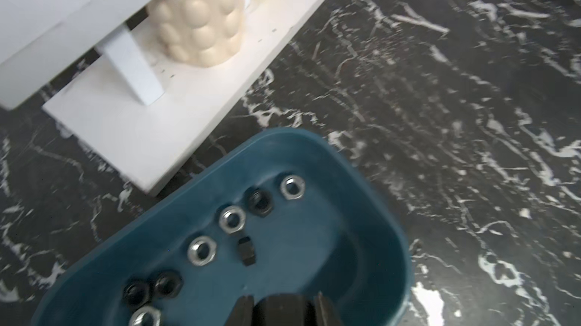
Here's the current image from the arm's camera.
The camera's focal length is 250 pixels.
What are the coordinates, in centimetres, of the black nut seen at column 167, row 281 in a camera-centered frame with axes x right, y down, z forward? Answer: (-10.4, 9.5, 22.1)
